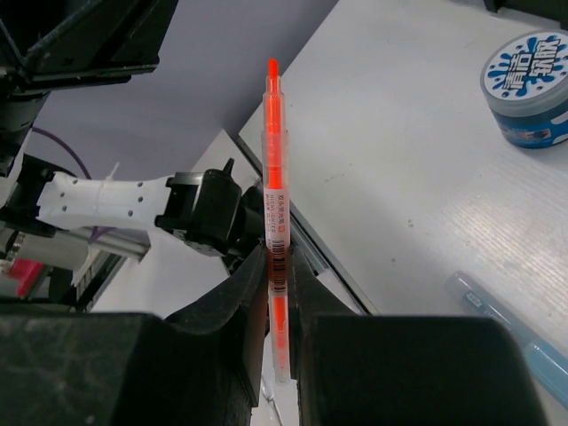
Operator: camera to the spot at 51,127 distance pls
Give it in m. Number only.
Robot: 0.545
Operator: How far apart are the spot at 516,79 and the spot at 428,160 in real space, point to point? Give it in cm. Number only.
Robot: 11.7
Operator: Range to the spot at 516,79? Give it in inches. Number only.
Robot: 10.1
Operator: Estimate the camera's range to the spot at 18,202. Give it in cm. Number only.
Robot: 42.3
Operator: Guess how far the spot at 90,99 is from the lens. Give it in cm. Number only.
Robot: 54.5
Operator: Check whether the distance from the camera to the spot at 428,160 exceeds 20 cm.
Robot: Yes
